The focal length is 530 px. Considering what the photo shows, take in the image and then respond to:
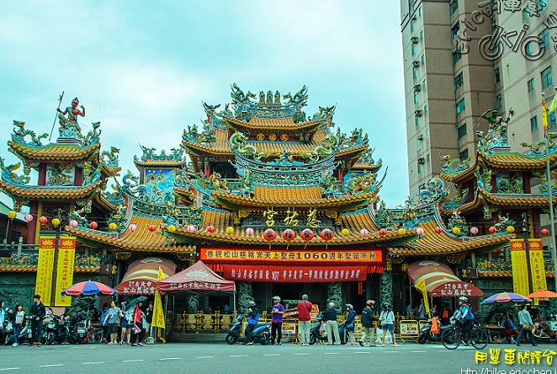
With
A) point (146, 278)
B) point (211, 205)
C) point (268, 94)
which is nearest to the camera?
point (146, 278)

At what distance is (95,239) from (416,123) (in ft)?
115

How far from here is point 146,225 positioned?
80.0 feet

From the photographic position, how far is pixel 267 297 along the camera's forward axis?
23139mm

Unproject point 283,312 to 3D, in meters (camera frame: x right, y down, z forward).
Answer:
(0.15, 4.04, 17.18)

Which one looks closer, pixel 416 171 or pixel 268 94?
pixel 268 94

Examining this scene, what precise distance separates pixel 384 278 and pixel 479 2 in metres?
32.4

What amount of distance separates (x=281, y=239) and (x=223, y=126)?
43.5ft

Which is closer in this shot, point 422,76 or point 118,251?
point 118,251

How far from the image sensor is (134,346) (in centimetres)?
1627

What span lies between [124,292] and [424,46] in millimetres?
36869

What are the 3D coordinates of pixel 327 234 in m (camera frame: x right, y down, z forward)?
(1.98, 1.91, 21.50)

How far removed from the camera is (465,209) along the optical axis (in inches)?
1093

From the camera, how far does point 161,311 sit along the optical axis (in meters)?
18.1

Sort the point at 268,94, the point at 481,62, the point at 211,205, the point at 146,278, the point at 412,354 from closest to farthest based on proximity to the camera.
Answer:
the point at 412,354
the point at 146,278
the point at 211,205
the point at 268,94
the point at 481,62

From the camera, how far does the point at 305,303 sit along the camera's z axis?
54.6 ft

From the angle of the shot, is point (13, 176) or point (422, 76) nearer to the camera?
point (13, 176)

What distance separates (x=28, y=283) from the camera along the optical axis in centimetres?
2207

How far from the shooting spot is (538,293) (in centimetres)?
2046

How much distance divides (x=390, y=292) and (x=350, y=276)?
1978mm

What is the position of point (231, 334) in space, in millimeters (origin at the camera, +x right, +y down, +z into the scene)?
(-1520, 4807, 17425)

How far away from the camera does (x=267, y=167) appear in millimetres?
25094

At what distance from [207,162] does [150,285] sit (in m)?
10.9
